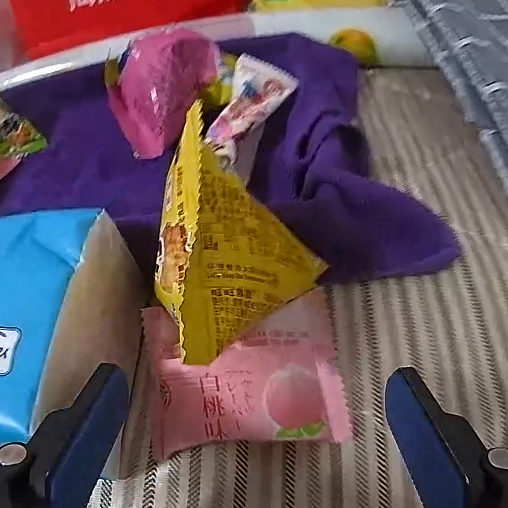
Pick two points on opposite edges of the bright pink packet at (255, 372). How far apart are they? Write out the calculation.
Physical span ≈ 6.3 cm
Opposite edges: (158, 384), (334, 364)
Span in the image = √((334 − 158)² + (384 − 364)²) = 177 px
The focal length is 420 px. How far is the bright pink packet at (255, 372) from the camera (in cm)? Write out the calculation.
Depth = focal length × physical span ÷ span in the image = 420 × 6.3 ÷ 177 = 14.9 cm
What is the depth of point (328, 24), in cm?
29.1
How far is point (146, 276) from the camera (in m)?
0.174
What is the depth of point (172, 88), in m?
0.223
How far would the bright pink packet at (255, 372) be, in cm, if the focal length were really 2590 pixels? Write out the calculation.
Depth = focal length × physical span ÷ span in the image = 2590 × 6.3 ÷ 177 = 92.2 cm
